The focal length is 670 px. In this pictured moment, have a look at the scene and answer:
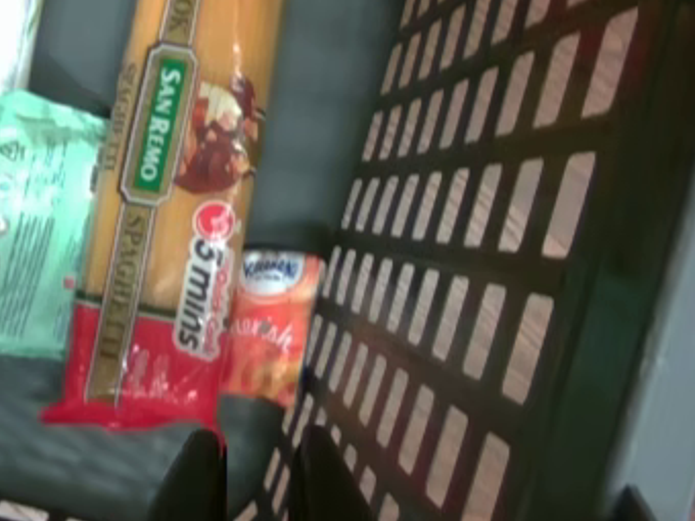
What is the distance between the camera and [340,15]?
1.181 ft

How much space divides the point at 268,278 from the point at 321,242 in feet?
0.15

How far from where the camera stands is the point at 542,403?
15.7cm

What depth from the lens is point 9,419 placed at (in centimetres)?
33.6

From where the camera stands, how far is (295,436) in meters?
0.33

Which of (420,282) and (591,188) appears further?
(420,282)

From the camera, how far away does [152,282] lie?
307mm

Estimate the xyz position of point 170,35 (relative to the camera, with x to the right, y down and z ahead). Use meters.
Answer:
(-0.086, -0.110, 0.311)

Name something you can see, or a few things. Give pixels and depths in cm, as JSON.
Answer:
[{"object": "basket", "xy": [552, 166], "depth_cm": 18.0}, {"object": "pasta packet", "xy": [174, 148], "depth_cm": 31.0}]

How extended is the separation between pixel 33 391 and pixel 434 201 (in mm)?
234

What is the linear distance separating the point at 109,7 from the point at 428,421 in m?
0.27

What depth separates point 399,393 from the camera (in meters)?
0.23

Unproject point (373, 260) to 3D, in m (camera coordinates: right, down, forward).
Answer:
(0.010, 0.000, 0.295)

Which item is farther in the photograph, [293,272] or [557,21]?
[293,272]

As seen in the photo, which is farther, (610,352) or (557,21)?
(557,21)

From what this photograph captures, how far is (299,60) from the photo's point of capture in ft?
1.17

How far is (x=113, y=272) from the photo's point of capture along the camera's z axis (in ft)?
1.00

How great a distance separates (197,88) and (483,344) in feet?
0.64
